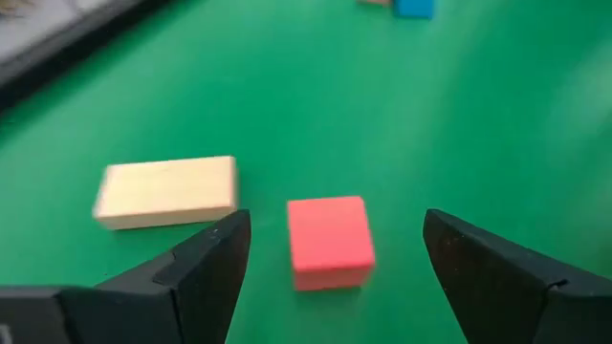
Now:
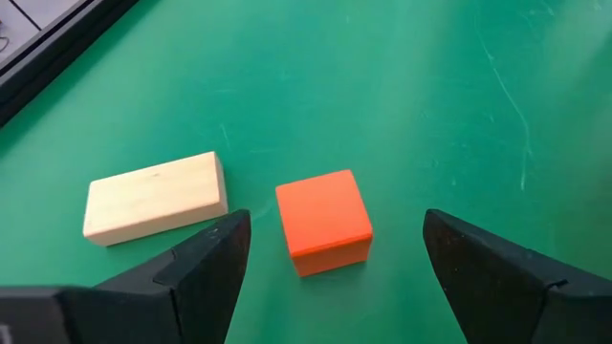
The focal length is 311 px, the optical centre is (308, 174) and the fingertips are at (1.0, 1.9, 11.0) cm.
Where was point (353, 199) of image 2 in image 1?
[360, 225]
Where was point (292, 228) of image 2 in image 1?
[298, 244]
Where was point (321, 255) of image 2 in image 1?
[324, 274]
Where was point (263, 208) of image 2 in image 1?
[270, 218]
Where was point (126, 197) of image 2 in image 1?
[141, 186]
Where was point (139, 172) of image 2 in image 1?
[157, 164]
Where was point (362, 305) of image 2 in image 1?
[357, 326]
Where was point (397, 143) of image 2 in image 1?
[407, 176]
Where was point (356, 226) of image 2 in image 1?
[359, 251]
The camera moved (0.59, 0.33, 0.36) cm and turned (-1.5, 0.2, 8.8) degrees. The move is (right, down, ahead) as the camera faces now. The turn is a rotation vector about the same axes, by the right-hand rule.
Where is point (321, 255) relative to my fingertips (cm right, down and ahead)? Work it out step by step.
Same point in image 1: (324, 274)
Lens distortion: small
Without the rotation = (324, 274) rotated by (1.5, -0.2, -8.8) degrees = (337, 262)
Disparity in x = 337 − 321 = 16 px
Pixels from centre = 337 − 308 = 29 px
Depth = (focal length × move right − pixels from centre × move ahead) / disparity = (311 × 0.59 − 29 × 0.36) / 16 = (183.49 − 10.44) / 16 = 173.05 / 16 = 10.8 cm
Right of the camera = (x − centre x) × depth / focal length = (321 − 308) × 10.8 / 311 = 0.5 cm
Down from the camera = (y − centre y) × depth / focal length = (255 − 174) × 10.8 / 311 = 2.8 cm
From the fingertips = (right, down, depth) − fingertips = (0.5, 2.8, 10.8) − (1.0, 1.9, 11.0) = (-0.5, 0.9, -0.2) cm
Between the fingers? yes
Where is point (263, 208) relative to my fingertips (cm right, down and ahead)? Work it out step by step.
Same point in image 1: (270, 218)
Lens distortion: small
Without the rotation = (270, 218) rotated by (1.5, -0.2, -8.8) degrees = (276, 215)
Disparity in x = 276 − 263 = 13 px
Pixels from centre = 276 − 308 = -32 px
Depth = (focal length × move right − pixels from centre × move ahead) / disparity = (311 × 0.59 − (-32) × 0.36) / 13 = (183.49 − (-11.52)) / 13 = 195.01 / 13 = 15.0 cm
Right of the camera = (x − centre x) × depth / focal length = (263 − 308) × 15.0 / 311 = -2.2 cm
Down from the camera = (y − centre y) × depth / focal length = (208 − 174) × 15.0 / 311 = 1.6 cm
From the fingertips = (right, down, depth) − fingertips = (-2.2, 1.6, 15.0) − (1.0, 1.9, 11.0) = (-3.2, -0.3, 4.0) cm
Between the fingers? no
